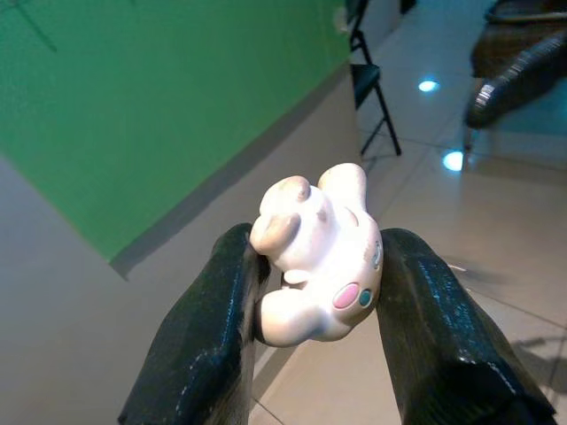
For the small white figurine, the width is 0.027 m.
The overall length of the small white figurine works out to 0.037 m.
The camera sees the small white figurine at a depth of 0.081 m.
